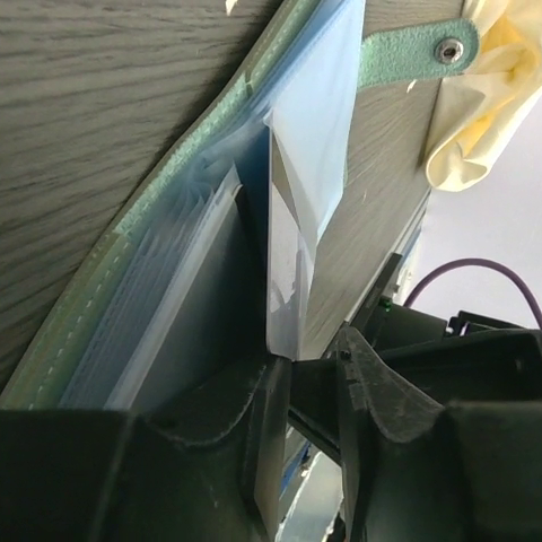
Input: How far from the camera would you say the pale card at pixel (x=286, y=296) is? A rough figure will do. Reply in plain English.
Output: The pale card at pixel (x=286, y=296) appears at a camera distance of 0.13 m.
